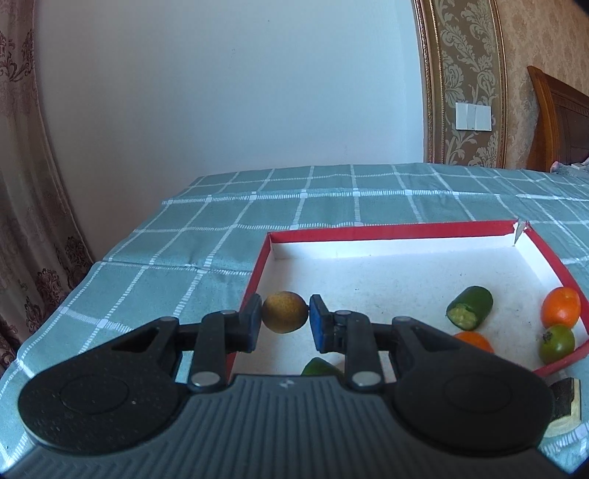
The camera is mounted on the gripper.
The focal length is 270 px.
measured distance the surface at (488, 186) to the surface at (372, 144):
0.42 metres
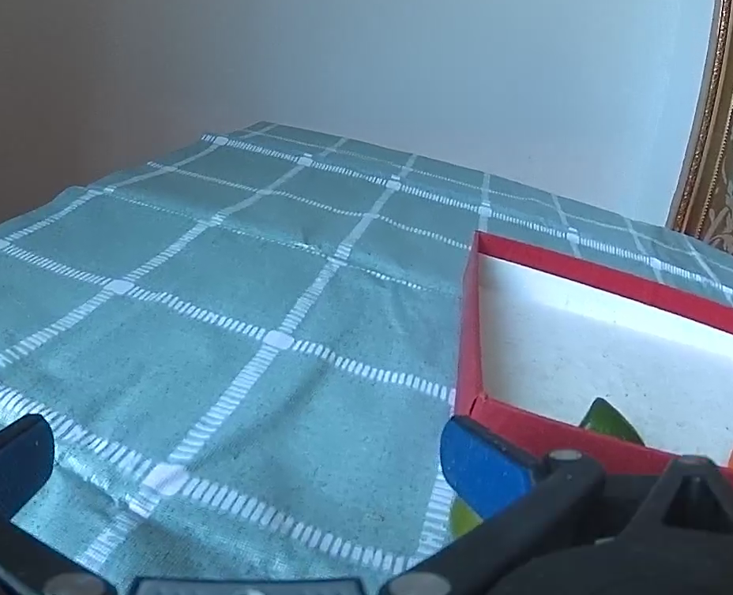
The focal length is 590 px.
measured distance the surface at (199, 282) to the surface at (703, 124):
0.84 metres
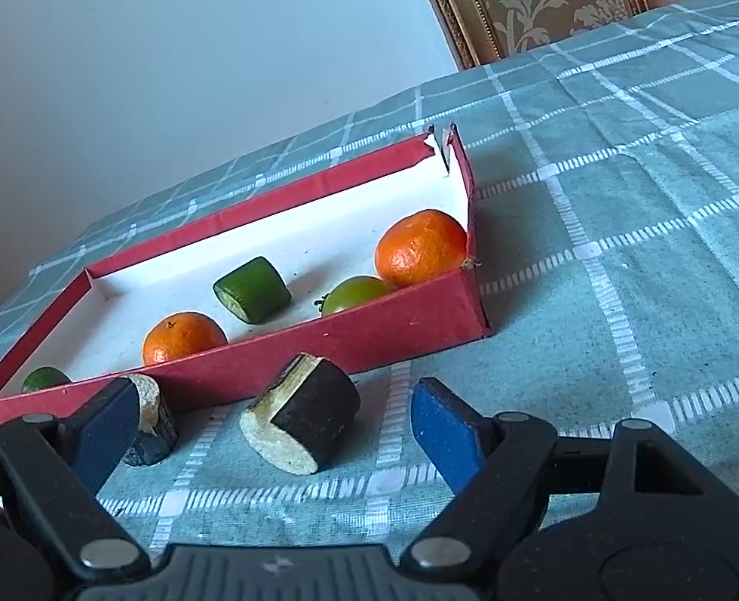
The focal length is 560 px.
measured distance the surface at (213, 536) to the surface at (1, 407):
0.18 metres
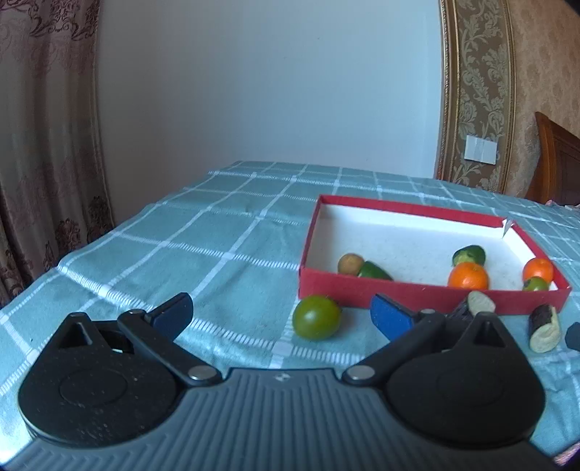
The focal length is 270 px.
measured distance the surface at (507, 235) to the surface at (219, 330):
0.43 metres
